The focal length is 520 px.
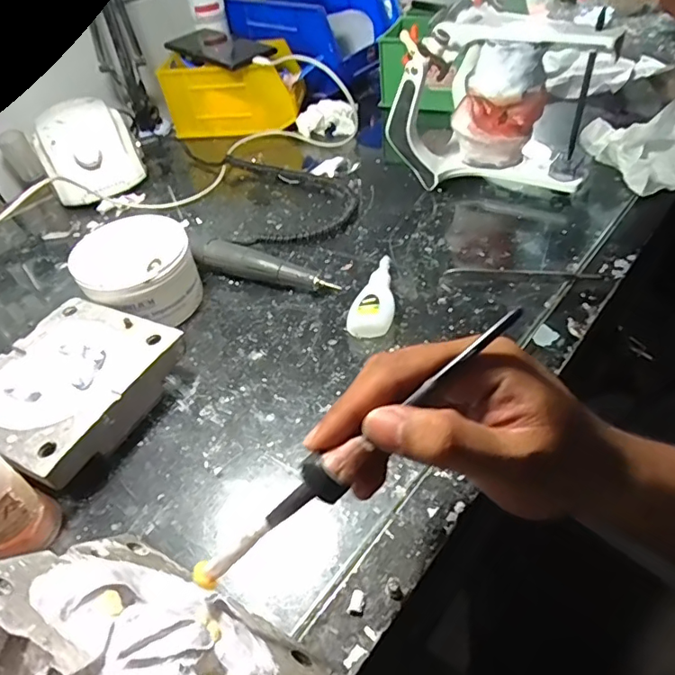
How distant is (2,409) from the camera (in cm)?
33.3

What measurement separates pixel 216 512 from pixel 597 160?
1.664ft

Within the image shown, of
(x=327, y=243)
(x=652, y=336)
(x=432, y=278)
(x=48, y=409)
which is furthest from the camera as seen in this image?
(x=652, y=336)

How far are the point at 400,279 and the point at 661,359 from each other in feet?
3.395

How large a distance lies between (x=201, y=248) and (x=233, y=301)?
0.198 ft

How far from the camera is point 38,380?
0.350 meters

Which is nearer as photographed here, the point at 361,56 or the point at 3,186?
the point at 3,186

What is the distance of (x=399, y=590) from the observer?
27.3 centimetres

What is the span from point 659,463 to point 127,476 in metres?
0.303

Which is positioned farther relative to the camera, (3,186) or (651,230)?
(3,186)

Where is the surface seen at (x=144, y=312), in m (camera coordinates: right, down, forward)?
(-0.151, -0.019, 0.405)

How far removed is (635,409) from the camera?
131.3 cm

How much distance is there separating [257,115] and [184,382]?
42.4 centimetres

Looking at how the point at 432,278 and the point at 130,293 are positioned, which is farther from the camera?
the point at 432,278

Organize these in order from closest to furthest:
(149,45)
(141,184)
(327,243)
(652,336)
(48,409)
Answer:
(48,409), (327,243), (141,184), (149,45), (652,336)

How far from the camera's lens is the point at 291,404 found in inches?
14.41

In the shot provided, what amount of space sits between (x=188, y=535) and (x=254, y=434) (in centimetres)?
7.5

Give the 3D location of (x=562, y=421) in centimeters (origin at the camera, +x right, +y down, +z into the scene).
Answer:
(9.1, 3.4, 21.0)

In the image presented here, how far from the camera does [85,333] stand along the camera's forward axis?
0.379 metres

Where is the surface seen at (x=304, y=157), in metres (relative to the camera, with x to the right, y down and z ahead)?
(-0.044, -0.241, 0.694)

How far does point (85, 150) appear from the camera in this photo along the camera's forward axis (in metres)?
0.570

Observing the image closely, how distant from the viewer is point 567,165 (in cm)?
49.2

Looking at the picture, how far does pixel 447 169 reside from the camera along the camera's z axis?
1.756 feet
